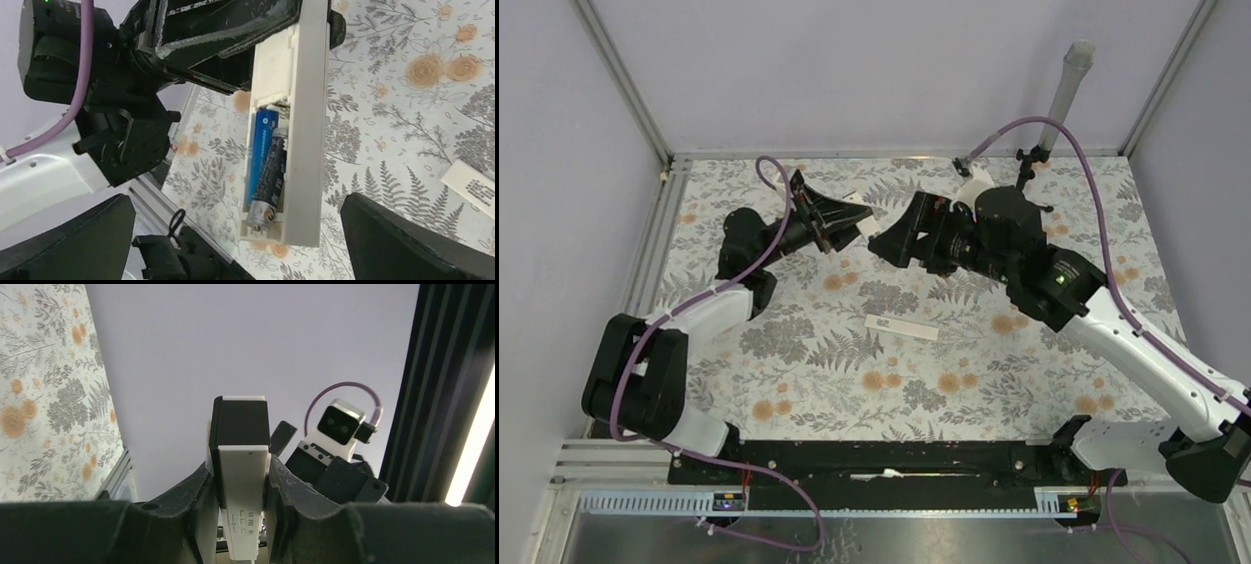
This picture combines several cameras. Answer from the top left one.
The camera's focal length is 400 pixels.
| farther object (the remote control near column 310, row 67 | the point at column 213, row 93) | The point at column 213, row 93. |
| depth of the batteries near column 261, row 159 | 16.7cm. |
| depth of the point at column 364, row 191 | 46.8cm. |
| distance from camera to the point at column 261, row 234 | 15.6cm. |
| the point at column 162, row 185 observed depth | 77.6cm. |
